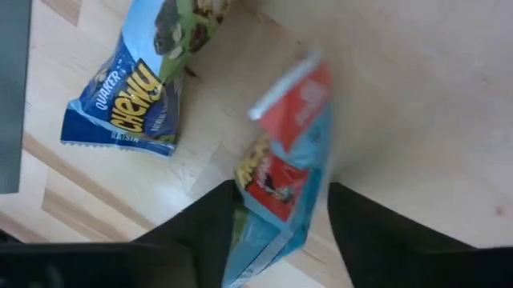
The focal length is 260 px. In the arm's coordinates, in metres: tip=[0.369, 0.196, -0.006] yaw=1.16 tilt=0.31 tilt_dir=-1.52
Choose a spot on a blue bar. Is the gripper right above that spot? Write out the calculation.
Blue bar: pixel (131, 104)
Where the gripper would land: (282, 189)
Offset right in the image ≈ -0.045 m
Offset up in the image ≈ 0.040 m
Image right, in the arm's axes = (cos(yaw), sin(yaw)) = (cos(1.16), sin(1.16)) = (0.399, 0.917)
Image up, in the arm's axes = (-sin(yaw), cos(yaw)) = (-0.917, 0.399)
Move = offset right · image right + offset up · image up = -0.045 · (0.399, 0.917) + 0.040 · (-0.917, 0.399) = (-0.055, -0.025) m
Target = tip + move = (0.369, 0.196) + (-0.055, -0.025) = (0.314, 0.171) m
Length of the move = √((-0.055)² + (-0.025)²) = 0.060 m
Lined up (within 0.02 m)? 0.060 ≥ 0.02, so no
